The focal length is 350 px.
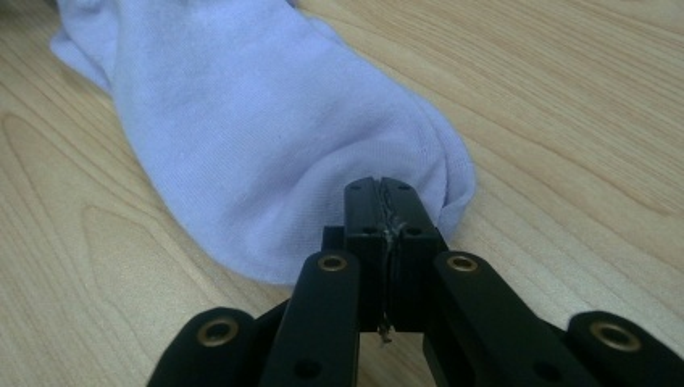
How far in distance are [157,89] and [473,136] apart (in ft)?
0.35

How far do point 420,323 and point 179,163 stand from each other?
0.245 ft

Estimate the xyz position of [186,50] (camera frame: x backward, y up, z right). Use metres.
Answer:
(-0.115, 0.047, -0.051)

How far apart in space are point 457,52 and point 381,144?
74 millimetres

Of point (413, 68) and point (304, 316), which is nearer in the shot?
point (304, 316)

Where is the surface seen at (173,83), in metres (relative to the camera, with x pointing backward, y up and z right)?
(-0.109, 0.034, -0.053)

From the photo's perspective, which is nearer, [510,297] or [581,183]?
[510,297]

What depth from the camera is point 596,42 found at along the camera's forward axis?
0.15 meters

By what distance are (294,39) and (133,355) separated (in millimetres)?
113

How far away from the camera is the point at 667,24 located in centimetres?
14.8

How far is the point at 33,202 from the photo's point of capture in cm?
12.2

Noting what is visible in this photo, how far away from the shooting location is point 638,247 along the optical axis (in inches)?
4.38

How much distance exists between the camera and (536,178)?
122mm

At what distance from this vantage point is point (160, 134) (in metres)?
0.10

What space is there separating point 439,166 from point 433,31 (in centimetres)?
8.3

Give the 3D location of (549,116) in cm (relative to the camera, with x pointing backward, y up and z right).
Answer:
(-13.2, 2.9, 7.8)

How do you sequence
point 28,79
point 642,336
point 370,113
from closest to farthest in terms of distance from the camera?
point 642,336
point 370,113
point 28,79

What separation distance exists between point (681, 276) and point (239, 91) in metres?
0.15

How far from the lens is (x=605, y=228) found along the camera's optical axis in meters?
0.11

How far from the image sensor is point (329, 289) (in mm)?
63

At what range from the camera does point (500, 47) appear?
146mm

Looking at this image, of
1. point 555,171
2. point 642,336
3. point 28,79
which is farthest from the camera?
point 28,79

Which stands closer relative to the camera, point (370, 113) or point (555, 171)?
point (370, 113)
